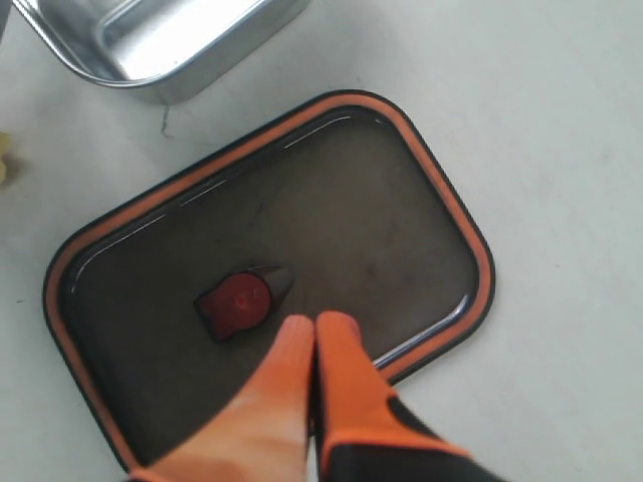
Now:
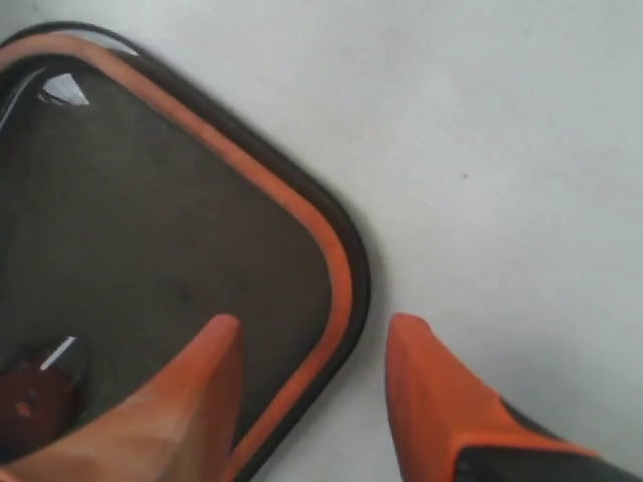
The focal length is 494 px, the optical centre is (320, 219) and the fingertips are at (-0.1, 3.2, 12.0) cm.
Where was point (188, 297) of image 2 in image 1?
[373, 273]
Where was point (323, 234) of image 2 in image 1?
[483, 263]
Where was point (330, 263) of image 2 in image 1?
[482, 279]
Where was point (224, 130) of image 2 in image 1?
[450, 187]
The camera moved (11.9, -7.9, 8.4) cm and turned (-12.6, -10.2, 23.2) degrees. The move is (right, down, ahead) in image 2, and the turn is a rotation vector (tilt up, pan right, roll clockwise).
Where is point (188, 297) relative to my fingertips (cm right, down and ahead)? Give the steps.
Match in image 1: (373, 273)
Lens distortion: small
With the camera's turn undone = (373, 273) rotated by (12.6, 10.2, -23.2) degrees = (459, 122)
Parallax in x = 459 - 188 = 271 px
Pixels from centre = 459 - 320 = 139 px
Depth = (focal length * move right - pixels from centre * move ahead) / parallax = (494 * 11.9 - 139 * 8.4) / 271 = (5878.6 - 1167.6) / 271 = 4711 / 271 = 17.4 cm
Right of the camera = (x - centre x) * depth / focal length = (188 - 320) * 17.4 / 494 = -4.6 cm
Down from the camera = (y - centre y) * depth / focal length = (297 - 219) * 17.4 / 494 = 2.7 cm
From the fingertips = (right, down, depth) - fingertips = (-4.6, 2.7, 17.4) - (-0.1, 3.2, 12.0) = (-4.5, -0.5, 5.4) cm
Between the fingers? no
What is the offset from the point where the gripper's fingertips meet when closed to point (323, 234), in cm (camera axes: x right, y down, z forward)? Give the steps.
Match in image 1: (483, 263)
Lens distortion: small
With the camera's turn undone = (483, 263) rotated by (12.6, 10.2, -23.2) degrees = (572, 62)
Parallax in x = 572 - 323 = 249 px
Pixels from centre = 572 - 320 = 252 px
Depth = (focal length * move right - pixels from centre * move ahead) / parallax = (494 * 11.9 - 252 * 8.4) / 249 = (5878.6 - 2116.8) / 249 = 3761.8 / 249 = 15.1 cm
Right of the camera = (x - centre x) * depth / focal length = (323 - 320) * 15.1 / 494 = 0.1 cm
Down from the camera = (y - centre y) * depth / focal length = (234 - 219) * 15.1 / 494 = 0.5 cm
From the fingertips = (right, down, depth) - fingertips = (0.1, 0.5, 15.1) - (-0.1, 3.2, 12.0) = (0.2, -2.7, 3.1) cm
Between the fingers? no
